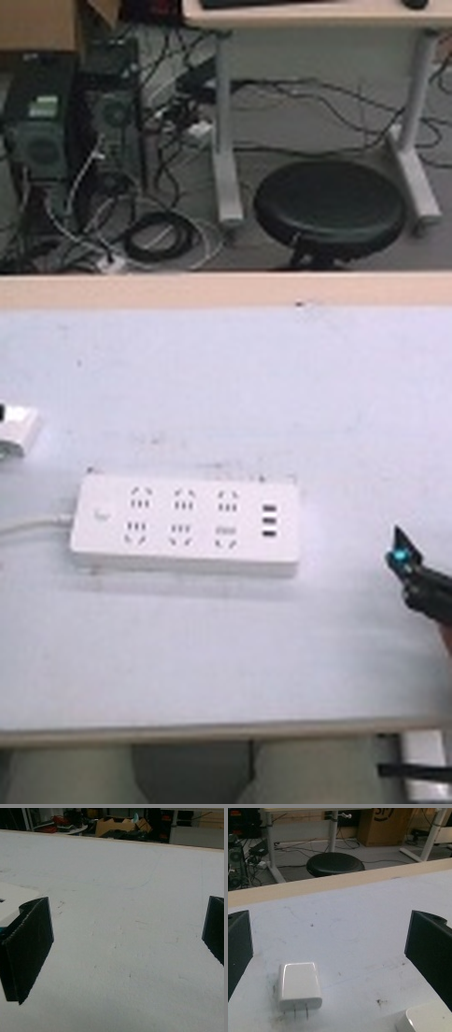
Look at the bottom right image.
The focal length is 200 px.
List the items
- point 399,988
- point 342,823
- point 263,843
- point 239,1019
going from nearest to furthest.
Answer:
point 239,1019, point 399,988, point 263,843, point 342,823

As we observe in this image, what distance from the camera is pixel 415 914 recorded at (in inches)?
3.97

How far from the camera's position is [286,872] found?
1906 millimetres

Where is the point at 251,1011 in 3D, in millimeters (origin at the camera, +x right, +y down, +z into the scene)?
(-99, 104, 215)

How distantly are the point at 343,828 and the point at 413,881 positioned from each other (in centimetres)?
246.8

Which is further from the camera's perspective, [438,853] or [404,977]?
[438,853]

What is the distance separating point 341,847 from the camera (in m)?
2.55

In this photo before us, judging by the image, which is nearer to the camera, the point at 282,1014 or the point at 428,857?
the point at 282,1014

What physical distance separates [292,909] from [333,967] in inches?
5.71

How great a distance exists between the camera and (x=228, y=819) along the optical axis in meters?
2.27

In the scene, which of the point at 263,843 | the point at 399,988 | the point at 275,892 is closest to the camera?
the point at 399,988

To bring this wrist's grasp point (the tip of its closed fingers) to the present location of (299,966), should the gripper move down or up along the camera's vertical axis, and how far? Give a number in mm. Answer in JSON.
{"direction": "down", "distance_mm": 50}

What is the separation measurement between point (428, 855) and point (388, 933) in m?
2.20

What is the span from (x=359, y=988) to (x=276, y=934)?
5.89 inches

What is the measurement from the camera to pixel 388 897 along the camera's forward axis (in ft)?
1.44

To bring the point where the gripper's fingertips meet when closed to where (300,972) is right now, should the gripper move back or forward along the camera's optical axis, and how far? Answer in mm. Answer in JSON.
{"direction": "forward", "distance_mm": 124}

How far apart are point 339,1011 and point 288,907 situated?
0.691 feet

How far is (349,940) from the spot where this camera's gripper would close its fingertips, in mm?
214

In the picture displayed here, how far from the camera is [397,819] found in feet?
8.36

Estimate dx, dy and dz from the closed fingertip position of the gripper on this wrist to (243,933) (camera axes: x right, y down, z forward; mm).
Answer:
(-35, -2, -30)

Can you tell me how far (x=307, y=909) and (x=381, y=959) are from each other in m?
0.16

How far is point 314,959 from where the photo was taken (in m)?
0.29

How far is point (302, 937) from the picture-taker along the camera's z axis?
31.6 centimetres

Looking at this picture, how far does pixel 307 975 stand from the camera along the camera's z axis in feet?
0.78

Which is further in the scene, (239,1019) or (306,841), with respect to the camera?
(306,841)

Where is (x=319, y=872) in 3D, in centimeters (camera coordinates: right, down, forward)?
(-10.8, -23.7, 101.5)

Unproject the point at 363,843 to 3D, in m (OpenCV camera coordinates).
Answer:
(0.298, -0.995, 2.682)
